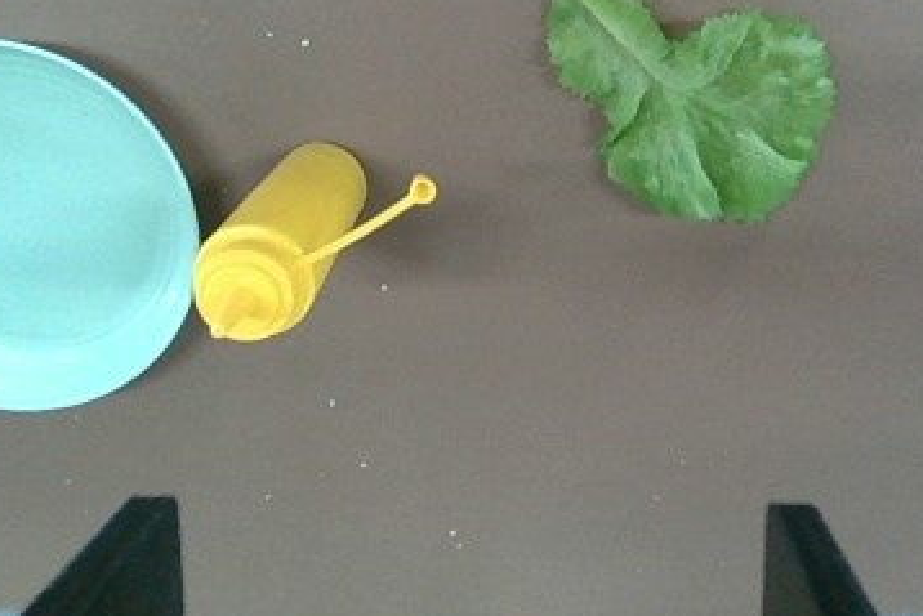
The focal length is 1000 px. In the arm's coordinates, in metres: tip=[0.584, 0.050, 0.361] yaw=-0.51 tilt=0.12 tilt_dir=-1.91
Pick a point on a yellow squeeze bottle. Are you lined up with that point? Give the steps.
Yellow squeeze bottle: at (264, 264)
Where the gripper would land: (505, 115)
Error right in the picture ≈ -0.091 m
Error up in the picture ≈ -0.028 m
Picture right, in the arm's axes = (cos(yaw), sin(yaw)) = (cos(-0.51), sin(-0.51)) = (0.873, -0.488)
Picture up, in the arm's axes = (-sin(yaw), cos(yaw)) = (0.488, 0.873)
Move = error right × picture right + error up × picture up = -0.091 × (0.873, -0.488) + (-0.028) × (0.488, 0.873) = (-0.093, 0.020) m
Target = tip + move = (0.584, 0.050) + (-0.093, 0.020) = (0.491, 0.070) m
Distance to move = √((-0.093)² + 0.020²) = 0.095 m
Lined up (within 0.02 m)? 0.095 ≥ 0.02, so no
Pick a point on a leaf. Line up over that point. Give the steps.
Leaf: at (723, 109)
Where the gripper would land: (505, 115)
Error right in the picture ≈ 0.110 m
Error up in the picture ≈ 0.003 m
Picture right, in the arm's axes = (cos(yaw), sin(yaw)) = (cos(-0.51), sin(-0.51)) = (0.873, -0.488)
Picture up, in the arm's axes = (-sin(yaw), cos(yaw)) = (0.488, 0.873)
Move = error right × picture right + error up × picture up = 0.110 × (0.873, -0.488) + 0.003 × (0.488, 0.873) = (0.097, -0.051) m
Target = tip + move = (0.584, 0.050) + (0.097, -0.051) = (0.681, -0.001) m
Distance to move = √(0.097² + (-0.051)²) = 0.110 m
Lined up before the move (within 0.02 m)? 0.110 ≥ 0.02, so no
